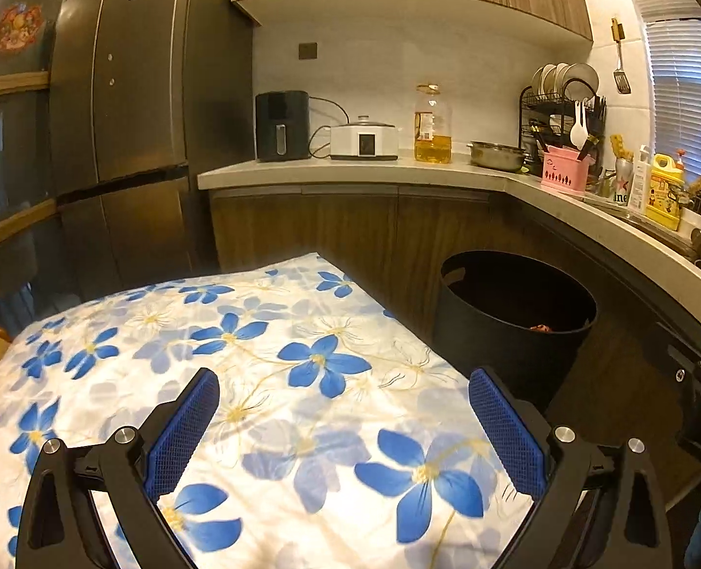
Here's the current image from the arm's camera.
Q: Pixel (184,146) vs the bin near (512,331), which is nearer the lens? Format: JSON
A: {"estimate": "bin near (512,331)"}
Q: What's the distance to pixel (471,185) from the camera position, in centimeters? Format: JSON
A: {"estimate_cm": 82.5}
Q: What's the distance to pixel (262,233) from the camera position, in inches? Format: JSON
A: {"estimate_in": 37.3}
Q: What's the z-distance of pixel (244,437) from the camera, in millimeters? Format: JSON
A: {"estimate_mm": 228}
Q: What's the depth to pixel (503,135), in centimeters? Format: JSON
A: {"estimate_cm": 123.2}
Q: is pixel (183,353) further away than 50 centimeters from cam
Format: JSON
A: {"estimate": false}
